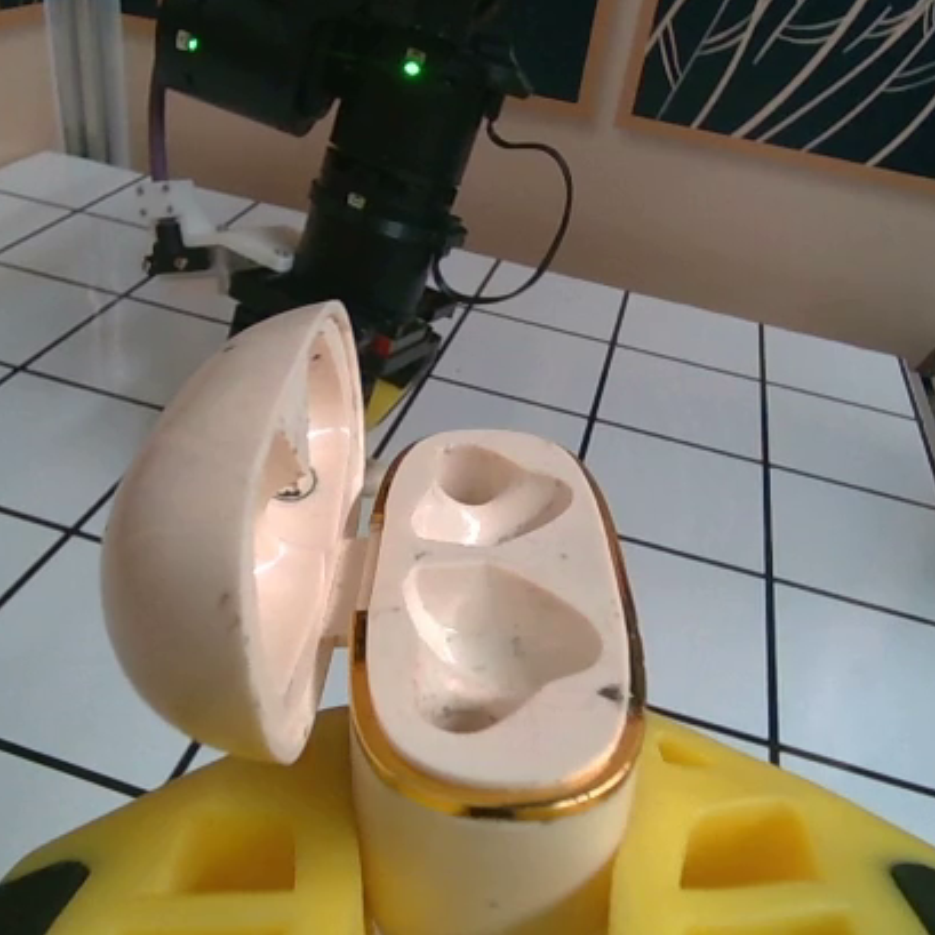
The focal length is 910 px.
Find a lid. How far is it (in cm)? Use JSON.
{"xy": [229, 524], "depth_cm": 6.0}
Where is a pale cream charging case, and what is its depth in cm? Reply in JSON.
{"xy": [478, 609], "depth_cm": 7.7}
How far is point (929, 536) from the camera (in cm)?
47.3
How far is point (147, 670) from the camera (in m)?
0.06
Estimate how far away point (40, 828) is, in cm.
27.9
